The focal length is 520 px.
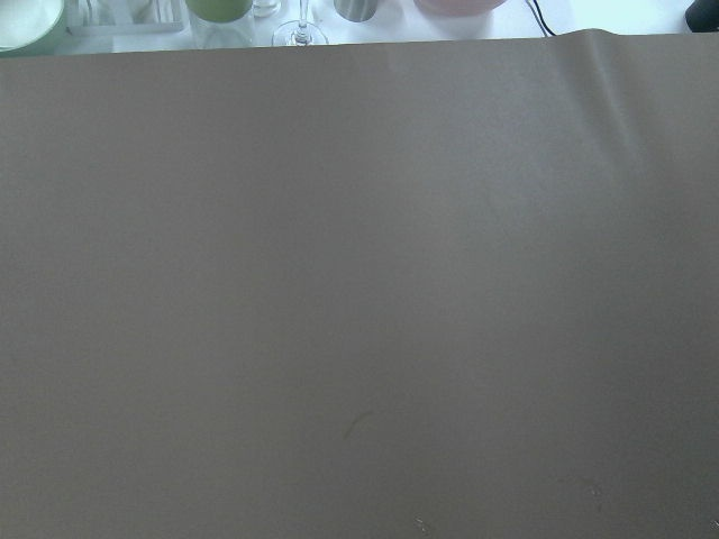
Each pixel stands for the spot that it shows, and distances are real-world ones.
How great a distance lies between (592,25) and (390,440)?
2.120 ft

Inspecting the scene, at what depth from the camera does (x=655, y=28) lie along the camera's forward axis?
2.456ft

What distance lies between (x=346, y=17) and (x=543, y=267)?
41.6cm

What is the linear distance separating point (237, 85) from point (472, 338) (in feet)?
1.08

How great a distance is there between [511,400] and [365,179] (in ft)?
0.80

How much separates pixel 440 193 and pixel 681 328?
0.873ft

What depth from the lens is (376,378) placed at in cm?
44.6

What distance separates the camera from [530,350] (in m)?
0.47

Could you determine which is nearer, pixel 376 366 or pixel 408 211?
pixel 376 366

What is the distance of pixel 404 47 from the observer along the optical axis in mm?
557

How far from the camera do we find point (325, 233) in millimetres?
479

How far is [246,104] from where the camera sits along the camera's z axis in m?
0.51

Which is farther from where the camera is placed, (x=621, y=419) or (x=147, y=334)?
(x=621, y=419)

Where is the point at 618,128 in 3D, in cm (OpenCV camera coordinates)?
(28.0, -15.6, 56.5)

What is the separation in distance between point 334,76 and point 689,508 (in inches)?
20.38

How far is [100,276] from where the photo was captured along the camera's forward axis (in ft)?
1.43

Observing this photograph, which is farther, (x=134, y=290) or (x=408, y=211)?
(x=408, y=211)

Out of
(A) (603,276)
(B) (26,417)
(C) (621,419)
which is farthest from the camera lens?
(A) (603,276)

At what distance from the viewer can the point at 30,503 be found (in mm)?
380

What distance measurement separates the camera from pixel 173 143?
484 millimetres

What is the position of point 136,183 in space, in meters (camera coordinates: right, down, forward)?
(-0.200, -0.080, 0.467)

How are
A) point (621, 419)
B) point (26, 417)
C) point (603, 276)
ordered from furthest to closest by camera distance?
1. point (603, 276)
2. point (621, 419)
3. point (26, 417)

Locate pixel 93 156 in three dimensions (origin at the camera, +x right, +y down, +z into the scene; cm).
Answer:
(-23.9, -10.4, 46.8)
